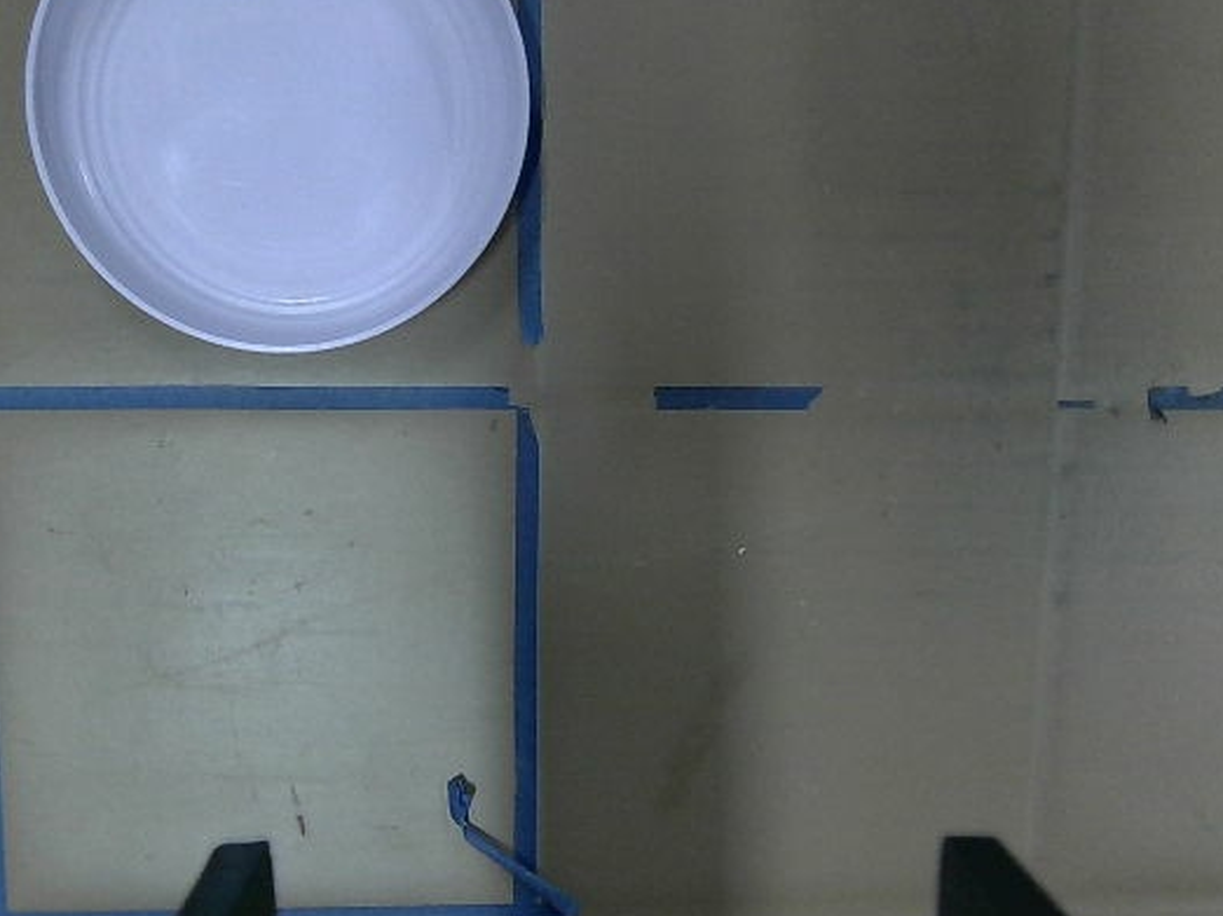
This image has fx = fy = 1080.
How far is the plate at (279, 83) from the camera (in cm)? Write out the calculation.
Physical size ≈ 20.1 cm
Edges: (29, 122), (528, 122)
Apparent size = 528 − 29 = 499 px
Distance = focal length × physical size / apparent size = 1080 × 20.1 / 499 = 43.5 cm
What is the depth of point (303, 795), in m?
0.494
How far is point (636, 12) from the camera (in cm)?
46.1
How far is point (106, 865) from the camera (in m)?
0.494
